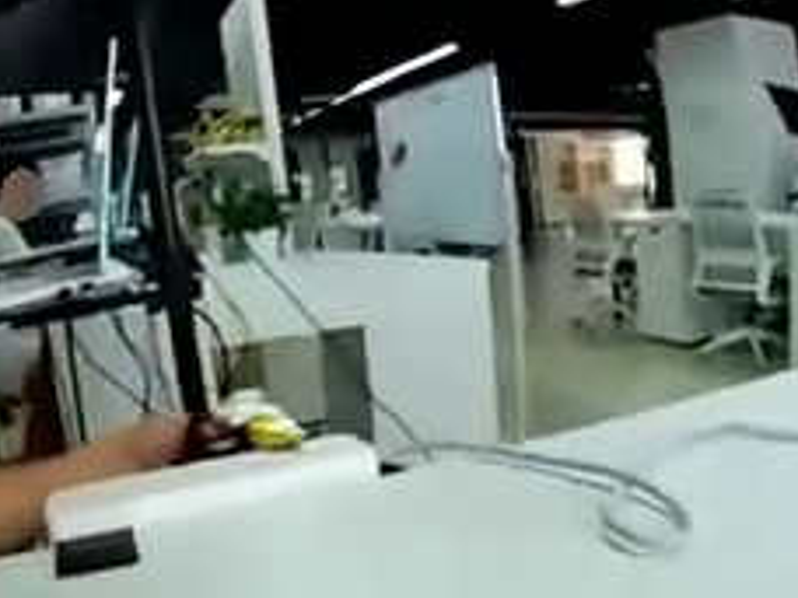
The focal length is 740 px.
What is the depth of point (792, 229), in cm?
287.0
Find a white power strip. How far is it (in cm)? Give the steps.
Location: (127, 505)
Edge pixels: (47, 520), (373, 454)
Size in the image = sqrt((373 - 47)**2 + (520 - 454)**2) = 333 px
Real size ~ 22.5 cm
Distance from the camera = focal length * real size / size in the image = 740 * 22.5 / 333 = 50.0 cm
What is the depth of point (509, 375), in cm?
239.1
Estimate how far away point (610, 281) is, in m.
4.486
